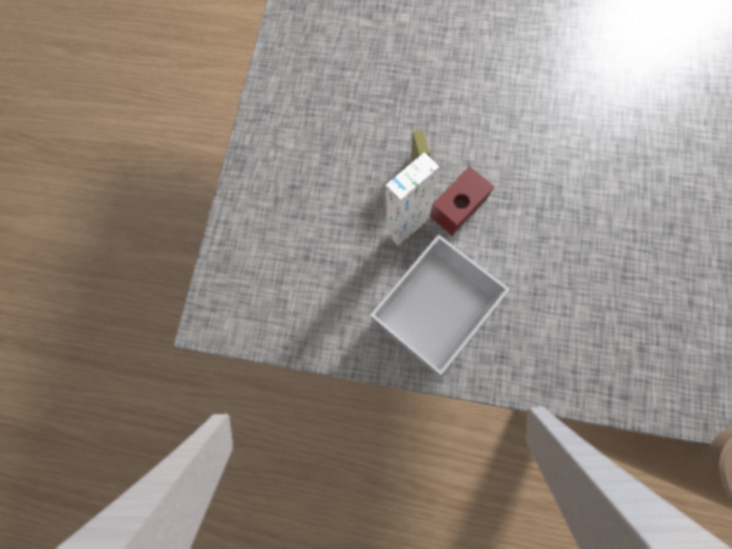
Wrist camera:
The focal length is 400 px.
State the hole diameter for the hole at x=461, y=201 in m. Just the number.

0.019

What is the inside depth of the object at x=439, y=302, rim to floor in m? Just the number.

0.056

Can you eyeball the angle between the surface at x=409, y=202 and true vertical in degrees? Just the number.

1

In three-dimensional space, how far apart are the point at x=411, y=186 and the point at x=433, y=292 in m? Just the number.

0.159

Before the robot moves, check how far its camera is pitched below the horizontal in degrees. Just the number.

77

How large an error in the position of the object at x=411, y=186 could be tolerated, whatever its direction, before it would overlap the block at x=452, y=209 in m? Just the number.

0.007

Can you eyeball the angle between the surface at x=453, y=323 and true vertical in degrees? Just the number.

90

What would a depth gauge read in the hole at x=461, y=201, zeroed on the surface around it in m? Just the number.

0.017

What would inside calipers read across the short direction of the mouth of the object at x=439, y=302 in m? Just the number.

0.088

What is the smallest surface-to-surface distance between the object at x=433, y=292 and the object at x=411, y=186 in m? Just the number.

0.033

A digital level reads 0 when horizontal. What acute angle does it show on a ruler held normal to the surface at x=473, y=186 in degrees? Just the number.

90

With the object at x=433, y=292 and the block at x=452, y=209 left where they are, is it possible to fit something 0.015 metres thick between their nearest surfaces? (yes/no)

yes

